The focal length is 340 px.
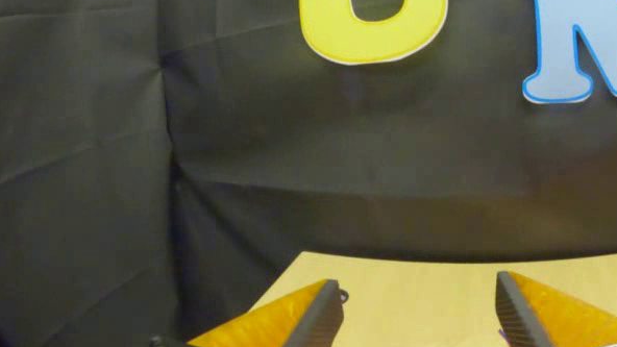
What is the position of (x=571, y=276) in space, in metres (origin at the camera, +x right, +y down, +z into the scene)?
(0.507, 0.270, 0.497)

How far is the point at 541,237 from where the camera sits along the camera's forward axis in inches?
22.34

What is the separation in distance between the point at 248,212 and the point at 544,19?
35.60 inches

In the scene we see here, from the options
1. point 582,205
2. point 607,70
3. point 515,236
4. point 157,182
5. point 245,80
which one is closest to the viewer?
point 607,70

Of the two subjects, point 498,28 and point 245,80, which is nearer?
point 498,28

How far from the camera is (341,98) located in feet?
2.32

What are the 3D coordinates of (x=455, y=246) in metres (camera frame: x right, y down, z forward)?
(0.315, 0.194, 0.675)

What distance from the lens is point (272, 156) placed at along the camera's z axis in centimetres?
84.5

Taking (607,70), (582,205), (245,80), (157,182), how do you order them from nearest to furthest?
1. (607,70)
2. (582,205)
3. (245,80)
4. (157,182)

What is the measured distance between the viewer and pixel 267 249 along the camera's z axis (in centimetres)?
96.4

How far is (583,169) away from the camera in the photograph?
47.6 cm

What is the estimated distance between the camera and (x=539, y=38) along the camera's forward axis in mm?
450

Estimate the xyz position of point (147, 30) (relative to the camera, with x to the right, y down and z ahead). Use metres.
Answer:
(-0.604, -0.506, 0.965)

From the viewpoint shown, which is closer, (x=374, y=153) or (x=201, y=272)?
(x=374, y=153)

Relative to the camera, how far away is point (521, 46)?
48.2cm

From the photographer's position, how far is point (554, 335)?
0.08m

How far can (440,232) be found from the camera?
68.1 centimetres

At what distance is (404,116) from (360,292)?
1.428 ft

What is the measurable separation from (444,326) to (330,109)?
1.828 ft

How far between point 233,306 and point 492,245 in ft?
3.08

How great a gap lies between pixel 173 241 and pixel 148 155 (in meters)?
0.33

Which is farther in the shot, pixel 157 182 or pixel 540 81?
pixel 157 182

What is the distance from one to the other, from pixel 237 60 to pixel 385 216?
1.925ft
